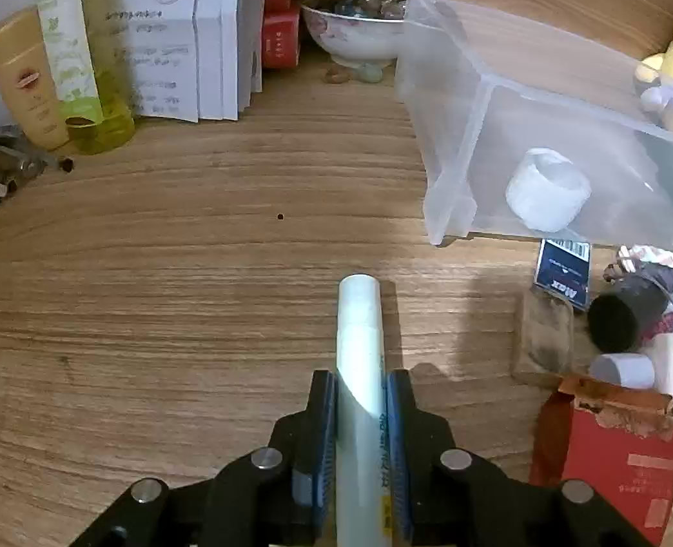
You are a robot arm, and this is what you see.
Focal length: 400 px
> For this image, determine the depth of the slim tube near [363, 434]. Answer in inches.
4.1
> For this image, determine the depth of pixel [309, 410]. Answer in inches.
3.8
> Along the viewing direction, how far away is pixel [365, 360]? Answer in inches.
4.7
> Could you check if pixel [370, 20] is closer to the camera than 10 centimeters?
no
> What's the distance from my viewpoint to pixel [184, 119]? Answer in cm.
22.5
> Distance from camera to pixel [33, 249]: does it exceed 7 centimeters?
yes
